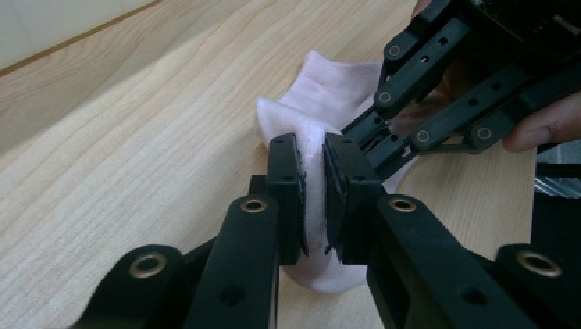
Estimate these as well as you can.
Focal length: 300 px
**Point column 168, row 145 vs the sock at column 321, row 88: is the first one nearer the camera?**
Yep.

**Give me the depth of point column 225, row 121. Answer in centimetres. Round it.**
17

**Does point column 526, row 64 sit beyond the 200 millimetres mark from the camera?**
Nope.

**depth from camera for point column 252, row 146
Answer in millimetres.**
163

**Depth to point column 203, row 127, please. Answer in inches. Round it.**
6

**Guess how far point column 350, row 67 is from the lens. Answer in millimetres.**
205

